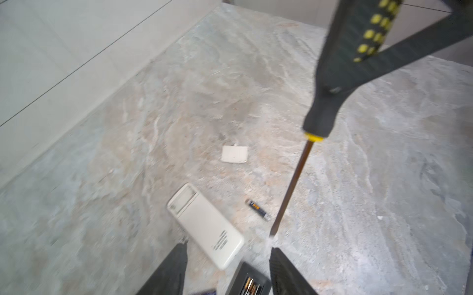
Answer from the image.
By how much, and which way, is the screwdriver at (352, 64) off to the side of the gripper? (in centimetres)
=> Probably 6.5cm right.
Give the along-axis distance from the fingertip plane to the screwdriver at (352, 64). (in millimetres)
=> I'd say 34mm.
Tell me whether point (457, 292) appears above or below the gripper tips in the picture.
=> Point (457, 292) appears below the gripper tips in the picture.
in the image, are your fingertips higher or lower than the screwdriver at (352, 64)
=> In the image, the fingertips appear lower than the screwdriver at (352, 64).
